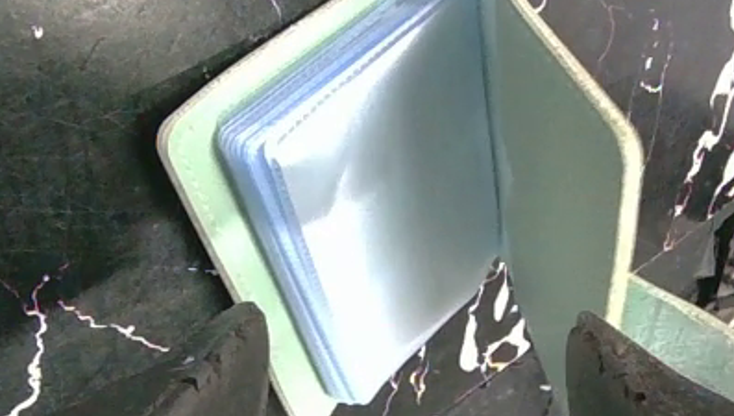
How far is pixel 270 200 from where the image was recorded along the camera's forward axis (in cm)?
16.9

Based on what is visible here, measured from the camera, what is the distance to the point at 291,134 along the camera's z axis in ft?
0.539

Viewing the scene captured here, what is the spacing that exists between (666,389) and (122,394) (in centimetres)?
6.6

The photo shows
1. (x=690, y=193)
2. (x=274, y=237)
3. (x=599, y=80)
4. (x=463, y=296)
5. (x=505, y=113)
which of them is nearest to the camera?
(x=274, y=237)

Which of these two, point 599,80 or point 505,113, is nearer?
point 505,113

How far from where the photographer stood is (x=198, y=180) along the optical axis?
0.528 feet

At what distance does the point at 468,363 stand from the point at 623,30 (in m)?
0.122

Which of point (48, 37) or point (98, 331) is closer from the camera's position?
point (48, 37)

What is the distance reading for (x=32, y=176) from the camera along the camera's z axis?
142mm

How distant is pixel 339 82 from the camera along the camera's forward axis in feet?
0.554

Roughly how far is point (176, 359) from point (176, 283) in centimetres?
6.6

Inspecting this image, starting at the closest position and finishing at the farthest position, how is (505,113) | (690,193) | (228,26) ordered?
(228,26)
(505,113)
(690,193)

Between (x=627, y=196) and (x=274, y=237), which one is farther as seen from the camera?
(x=274, y=237)

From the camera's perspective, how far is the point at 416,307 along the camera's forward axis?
21.8cm

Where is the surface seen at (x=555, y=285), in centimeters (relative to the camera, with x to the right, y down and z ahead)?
(4.7, 1.9, 19.7)

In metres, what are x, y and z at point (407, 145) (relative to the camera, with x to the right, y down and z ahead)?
(0.010, -0.015, 0.190)

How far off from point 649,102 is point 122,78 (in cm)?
20.0

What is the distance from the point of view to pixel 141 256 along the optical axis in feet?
0.541

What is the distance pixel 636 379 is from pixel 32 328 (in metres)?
0.112

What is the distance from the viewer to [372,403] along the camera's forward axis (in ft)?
0.802

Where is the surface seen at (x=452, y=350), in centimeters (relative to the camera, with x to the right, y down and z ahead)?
(2.9, 4.7, 26.4)

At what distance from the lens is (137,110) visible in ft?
0.492
